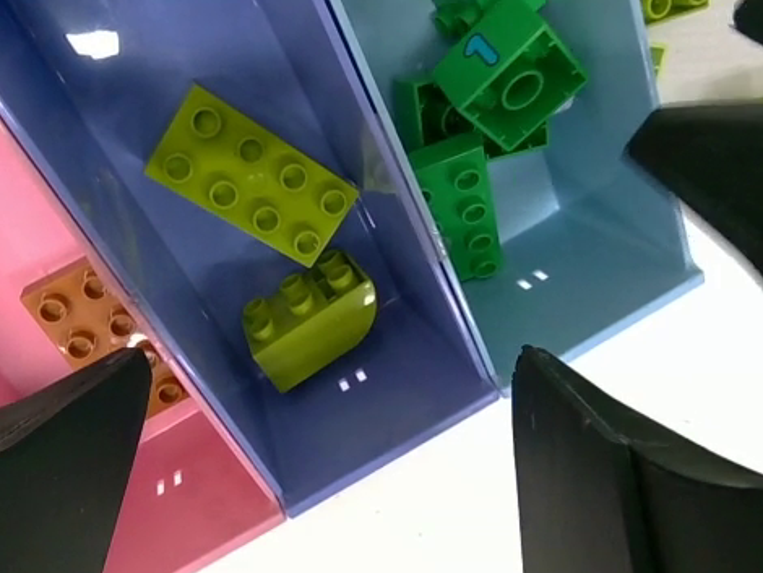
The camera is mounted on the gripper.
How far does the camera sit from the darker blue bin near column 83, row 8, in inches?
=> About 7.4 inches.
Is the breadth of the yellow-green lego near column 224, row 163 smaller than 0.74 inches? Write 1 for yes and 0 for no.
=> 0
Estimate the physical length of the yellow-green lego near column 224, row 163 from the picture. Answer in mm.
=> About 62 millimetres.
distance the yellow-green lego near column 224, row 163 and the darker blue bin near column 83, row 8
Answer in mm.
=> About 61 millimetres.
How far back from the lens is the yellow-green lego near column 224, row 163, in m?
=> About 0.199 metres.
